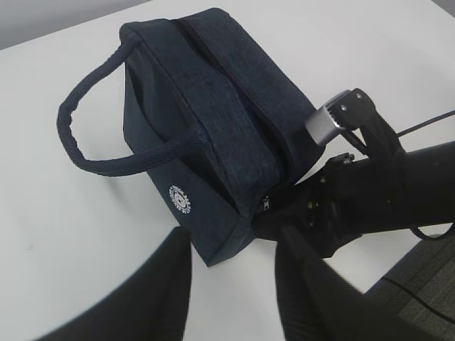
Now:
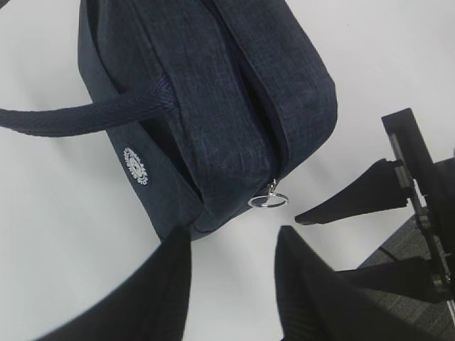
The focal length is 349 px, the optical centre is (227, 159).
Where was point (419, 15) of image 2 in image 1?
[410, 72]
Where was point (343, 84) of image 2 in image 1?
hidden
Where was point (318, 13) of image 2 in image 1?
[321, 76]
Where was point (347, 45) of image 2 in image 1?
hidden
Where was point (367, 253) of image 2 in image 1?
[379, 276]
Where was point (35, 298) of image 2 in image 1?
hidden
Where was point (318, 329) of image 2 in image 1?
on the gripper
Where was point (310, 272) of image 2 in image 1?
on the gripper
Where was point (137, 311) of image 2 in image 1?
on the gripper
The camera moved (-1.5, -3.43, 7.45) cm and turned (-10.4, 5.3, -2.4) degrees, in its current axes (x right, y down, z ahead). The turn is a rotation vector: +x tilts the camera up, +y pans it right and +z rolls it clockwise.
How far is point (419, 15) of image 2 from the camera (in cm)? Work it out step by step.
In image 1: (410, 72)
Lens distortion: small
With the camera's turn undone = (410, 72) rotated by (10.4, -5.3, 2.4) degrees = (385, 14)
Shift in x = 385 − 419 = -34 px
Pixels from centre = 385 − 227 = 158 px
Depth = (focal length × move right − pixels from centre × move ahead) / shift = (349 × (-1.5) − 158 × 7.45) / (-34) = (-523.5 − 1177.1) / (-34) = -1700.6 / (-34) = 50.0 cm
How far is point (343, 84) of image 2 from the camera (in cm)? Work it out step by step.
In image 1: hidden, so can't triangulate
Depth by eye ≈ 43.7 cm
